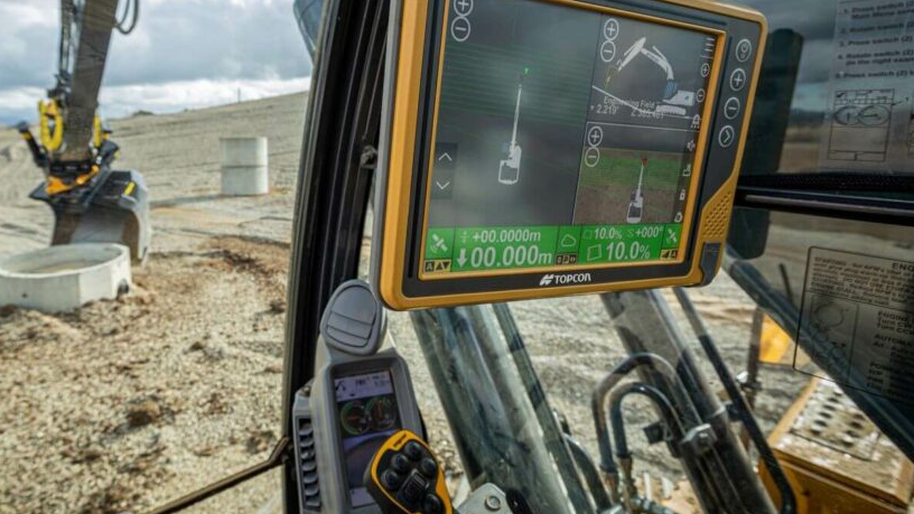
**The touchscreen display at pixel (561,136) — how wide is it in reality?
[A] 435 mm [B] 239 mm [C] 131 mm**
[B]

**i need the depth for the touchscreen display at pixel (561,136)
[A] 45 mm [B] 419 mm [C] 200 mm [D] 95 mm**
[B]

